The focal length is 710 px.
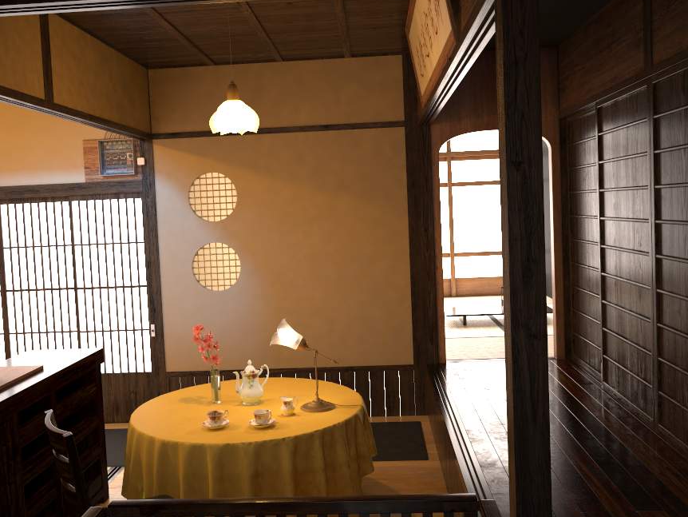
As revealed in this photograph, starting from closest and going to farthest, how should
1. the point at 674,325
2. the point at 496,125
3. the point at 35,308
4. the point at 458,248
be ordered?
the point at 674,325 < the point at 496,125 < the point at 35,308 < the point at 458,248

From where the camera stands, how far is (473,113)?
5.85 meters

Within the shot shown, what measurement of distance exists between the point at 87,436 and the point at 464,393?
2554 mm

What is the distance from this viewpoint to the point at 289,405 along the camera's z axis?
3.81 metres

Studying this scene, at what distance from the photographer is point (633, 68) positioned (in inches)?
164

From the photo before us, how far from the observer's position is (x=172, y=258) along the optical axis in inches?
238

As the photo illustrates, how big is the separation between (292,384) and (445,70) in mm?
2145

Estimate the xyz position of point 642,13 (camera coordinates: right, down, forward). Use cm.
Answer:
(168, -138, 399)

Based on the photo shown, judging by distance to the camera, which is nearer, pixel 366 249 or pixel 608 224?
pixel 608 224

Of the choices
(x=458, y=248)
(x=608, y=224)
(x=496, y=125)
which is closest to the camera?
(x=608, y=224)

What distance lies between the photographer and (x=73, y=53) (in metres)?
4.45

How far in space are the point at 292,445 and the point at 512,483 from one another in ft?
4.96

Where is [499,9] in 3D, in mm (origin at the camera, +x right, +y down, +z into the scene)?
(448, -720, 2042)

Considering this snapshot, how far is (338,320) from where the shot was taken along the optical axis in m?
6.03

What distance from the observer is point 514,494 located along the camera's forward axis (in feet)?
7.01

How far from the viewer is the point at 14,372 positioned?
12.4 ft

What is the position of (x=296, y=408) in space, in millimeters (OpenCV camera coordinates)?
(-264, 833, 3939)

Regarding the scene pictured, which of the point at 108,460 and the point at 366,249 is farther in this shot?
the point at 366,249

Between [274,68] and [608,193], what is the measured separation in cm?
286

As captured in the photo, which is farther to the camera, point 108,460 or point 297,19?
point 108,460

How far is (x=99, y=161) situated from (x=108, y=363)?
9.50 ft

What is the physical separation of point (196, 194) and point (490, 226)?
26.2ft

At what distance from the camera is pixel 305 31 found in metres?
4.97
